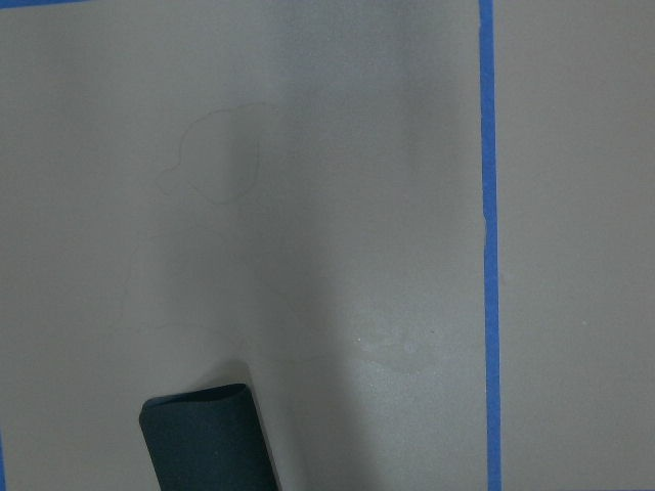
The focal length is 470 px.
* **additional distance the spot at (x=9, y=469) beyond the spot at (x=598, y=239):** 51 millimeters
* **the spot at (x=250, y=194) z-depth:** 354 millimeters
* **range to the spot at (x=289, y=339):** 362 millimeters
* **the spot at (x=598, y=239) distance from the spot at (x=250, y=194):** 255 millimeters
